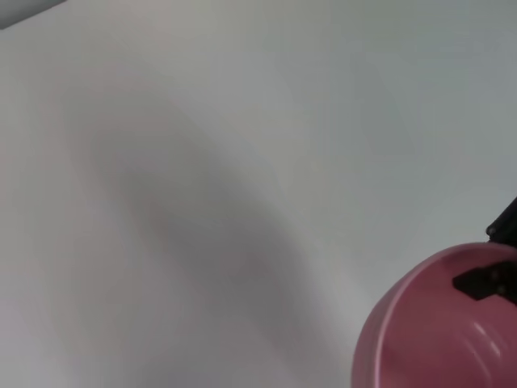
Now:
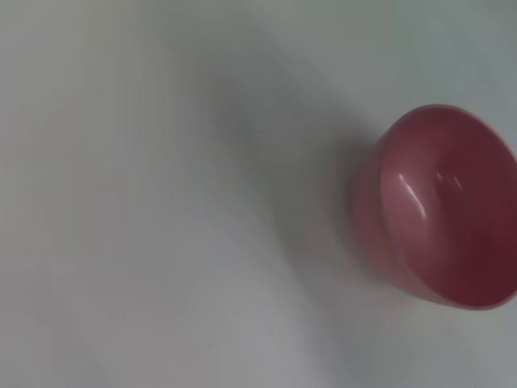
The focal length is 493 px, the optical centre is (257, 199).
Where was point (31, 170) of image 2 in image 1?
[51, 255]
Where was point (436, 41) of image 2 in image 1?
[424, 68]
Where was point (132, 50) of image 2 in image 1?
[131, 131]
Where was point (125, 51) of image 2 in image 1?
[125, 133]
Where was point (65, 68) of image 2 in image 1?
[73, 158]
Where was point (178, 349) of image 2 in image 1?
out of view
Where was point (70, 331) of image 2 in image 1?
out of view
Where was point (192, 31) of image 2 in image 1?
[184, 104]
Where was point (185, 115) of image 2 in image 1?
[183, 183]
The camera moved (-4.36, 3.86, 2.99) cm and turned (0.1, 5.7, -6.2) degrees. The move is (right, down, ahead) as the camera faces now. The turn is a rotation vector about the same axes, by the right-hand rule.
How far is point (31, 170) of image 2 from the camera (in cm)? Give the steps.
Match in image 1: (51, 255)
Lens distortion: small
Corrected for the turn = (51, 255) rotated by (-0.1, -5.7, 6.2) degrees = (-15, 232)
Disparity in y = 232 - 170 = 62 px
Pixels from centre = 232 - 199 = 33 px
Depth = (focal length * move down - pixels from centre * move ahead) / disparity = (493 * 3.86 - 33 * 2.99) / 62 = (1902.98 - 98.67) / 62 = 1804.31 / 62 = 29.1 cm
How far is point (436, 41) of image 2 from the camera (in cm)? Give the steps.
Match in image 1: (424, 68)
Lens distortion: small
Corrected for the turn = (424, 68) rotated by (-0.1, -5.7, 6.2) degrees = (384, 88)
Disparity in x = 384 - 436 = -52 px
Pixels from centre = 384 - 257 = 127 px
Depth = (focal length * move right - pixels from centre * move ahead) / disparity = (493 * (-4.36) - 127 * 2.99) / (-52) = (-2149.48 - 379.73) / (-52) = -2529.21 / (-52) = 48.6 cm
